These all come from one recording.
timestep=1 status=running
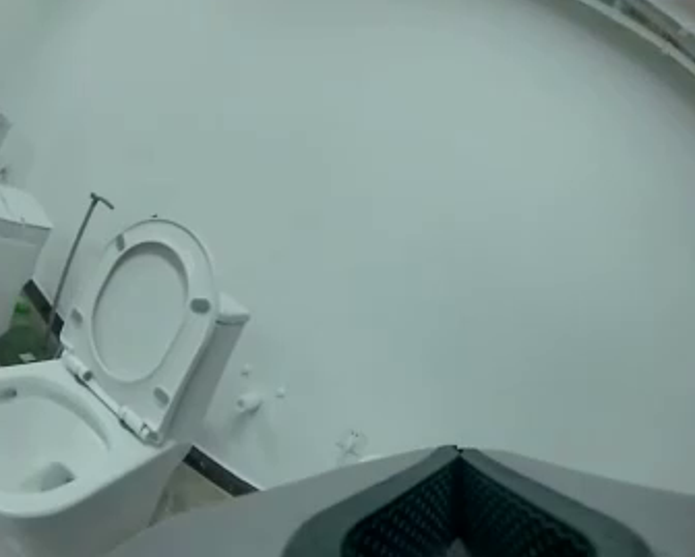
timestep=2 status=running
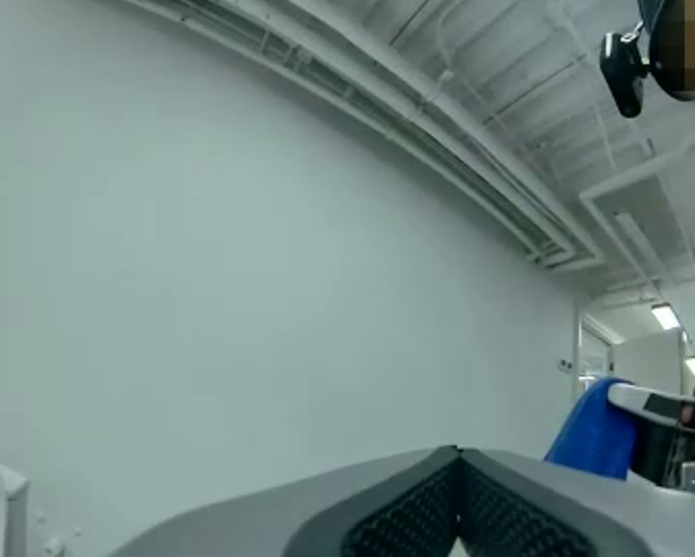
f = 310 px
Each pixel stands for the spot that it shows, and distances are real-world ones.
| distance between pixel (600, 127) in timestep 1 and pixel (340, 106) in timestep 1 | 1002 mm. |
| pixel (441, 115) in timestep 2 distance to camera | 1487 mm. |
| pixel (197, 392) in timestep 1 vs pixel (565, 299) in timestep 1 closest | Pixel (197, 392) in timestep 1. |
